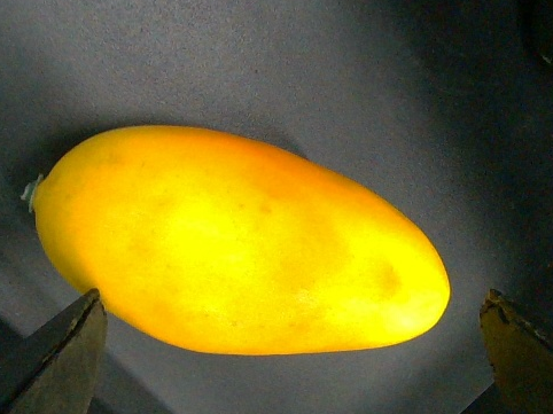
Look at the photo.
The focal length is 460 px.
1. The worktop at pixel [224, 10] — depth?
14.1 cm.
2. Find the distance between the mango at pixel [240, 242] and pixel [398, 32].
10.9 cm.
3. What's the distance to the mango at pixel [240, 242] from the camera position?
10.2 cm.
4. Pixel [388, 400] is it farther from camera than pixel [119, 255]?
Yes.
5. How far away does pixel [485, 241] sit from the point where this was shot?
21.7 cm.
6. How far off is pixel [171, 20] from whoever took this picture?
13.5 cm.
